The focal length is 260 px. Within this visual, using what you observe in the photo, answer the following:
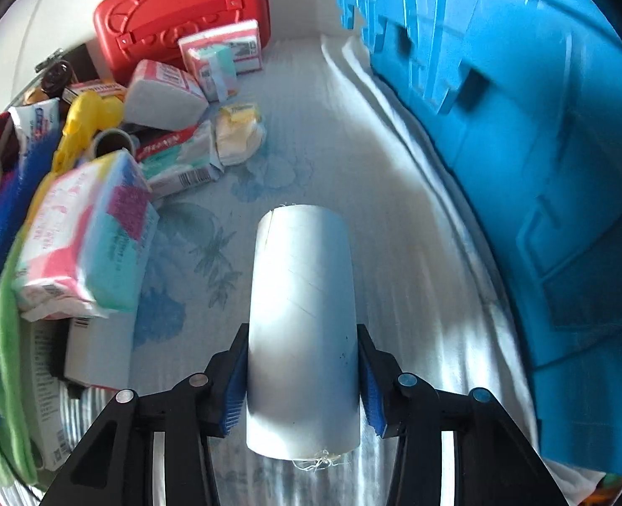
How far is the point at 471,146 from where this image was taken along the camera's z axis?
5.80 inches

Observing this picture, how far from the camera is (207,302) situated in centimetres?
14.6

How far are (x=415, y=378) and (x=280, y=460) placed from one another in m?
0.085

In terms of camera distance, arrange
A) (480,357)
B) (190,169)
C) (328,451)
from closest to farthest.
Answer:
(328,451) < (480,357) < (190,169)

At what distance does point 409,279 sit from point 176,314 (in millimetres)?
145

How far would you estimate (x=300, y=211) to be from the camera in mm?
117

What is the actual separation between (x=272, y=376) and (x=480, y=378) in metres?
0.113

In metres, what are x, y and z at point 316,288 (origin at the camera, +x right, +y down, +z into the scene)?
(0.002, 0.014, 0.099)

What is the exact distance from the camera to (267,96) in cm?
26.7

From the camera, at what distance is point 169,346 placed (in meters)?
0.131

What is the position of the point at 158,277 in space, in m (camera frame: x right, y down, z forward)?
(-0.104, 0.016, 0.154)

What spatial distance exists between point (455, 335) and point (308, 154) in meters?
0.174

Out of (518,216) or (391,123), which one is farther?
(391,123)

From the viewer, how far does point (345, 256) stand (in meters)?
0.117

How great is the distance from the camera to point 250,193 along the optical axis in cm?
18.6

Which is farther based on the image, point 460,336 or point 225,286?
point 225,286

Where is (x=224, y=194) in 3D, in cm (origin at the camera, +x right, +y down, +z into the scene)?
(-6.6, -4.5, 18.8)

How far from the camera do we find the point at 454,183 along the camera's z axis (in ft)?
0.592

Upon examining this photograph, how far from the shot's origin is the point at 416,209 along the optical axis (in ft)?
0.551

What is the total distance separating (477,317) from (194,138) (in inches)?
10.04

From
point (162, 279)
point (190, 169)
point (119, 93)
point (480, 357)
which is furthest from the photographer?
point (119, 93)

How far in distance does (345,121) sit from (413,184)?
10.7cm

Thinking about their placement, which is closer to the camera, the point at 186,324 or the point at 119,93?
the point at 186,324
